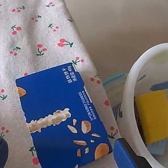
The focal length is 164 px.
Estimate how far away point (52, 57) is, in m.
0.180
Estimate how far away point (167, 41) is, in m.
0.540
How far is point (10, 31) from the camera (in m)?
0.189
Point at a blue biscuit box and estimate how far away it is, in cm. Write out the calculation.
Pixel: (63, 117)
Edges: (29, 131), (93, 104)
Span in the image = √((93 - 29)² + (131 - 104)²) = 69 px
Actual span ≈ 5.7 cm
Distance from the camera = focal length × actual span / span in the image = 164 × 5.7 / 69 = 13.5 cm
